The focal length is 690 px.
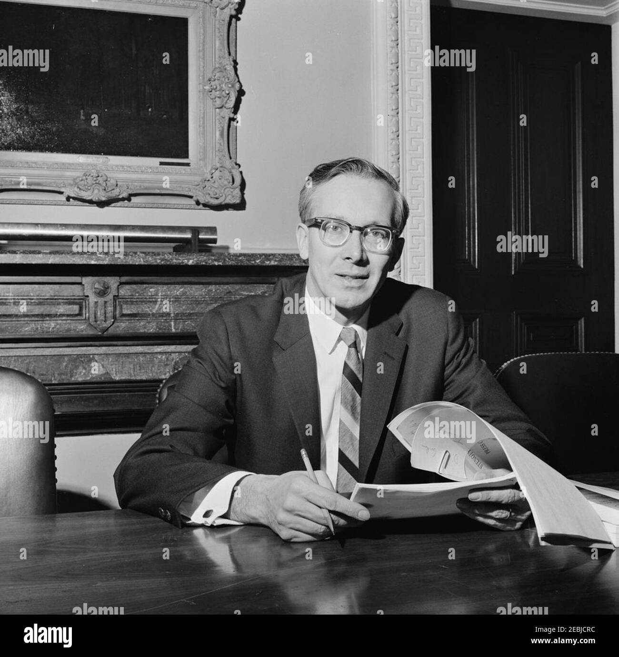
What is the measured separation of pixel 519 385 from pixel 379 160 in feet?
6.17

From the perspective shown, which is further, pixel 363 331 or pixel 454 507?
pixel 363 331

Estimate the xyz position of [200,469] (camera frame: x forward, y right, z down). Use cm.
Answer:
(128, -20, 26)

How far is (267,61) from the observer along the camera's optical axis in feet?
11.1

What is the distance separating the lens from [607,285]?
164 inches

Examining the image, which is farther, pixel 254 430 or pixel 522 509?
pixel 254 430

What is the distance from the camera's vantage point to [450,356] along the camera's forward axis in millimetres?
1775

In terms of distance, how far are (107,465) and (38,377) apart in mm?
771

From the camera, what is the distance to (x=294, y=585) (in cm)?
87

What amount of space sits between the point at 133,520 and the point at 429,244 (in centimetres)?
254

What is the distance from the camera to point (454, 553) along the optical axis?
1.02 m

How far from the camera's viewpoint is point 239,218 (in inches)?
132

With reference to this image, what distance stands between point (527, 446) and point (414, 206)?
7.15 feet

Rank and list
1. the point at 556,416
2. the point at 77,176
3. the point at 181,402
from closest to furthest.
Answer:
the point at 181,402 < the point at 556,416 < the point at 77,176

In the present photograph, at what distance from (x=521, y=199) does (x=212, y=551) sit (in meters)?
3.41

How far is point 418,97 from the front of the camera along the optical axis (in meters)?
3.50

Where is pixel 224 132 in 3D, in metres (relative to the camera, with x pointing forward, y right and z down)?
(3.26, -0.40, -0.92)

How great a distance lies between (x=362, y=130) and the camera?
349 cm

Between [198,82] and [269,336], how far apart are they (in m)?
1.97

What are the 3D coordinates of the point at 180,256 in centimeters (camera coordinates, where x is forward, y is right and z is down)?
(260, -48, -27)

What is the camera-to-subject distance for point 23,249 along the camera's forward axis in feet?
8.63
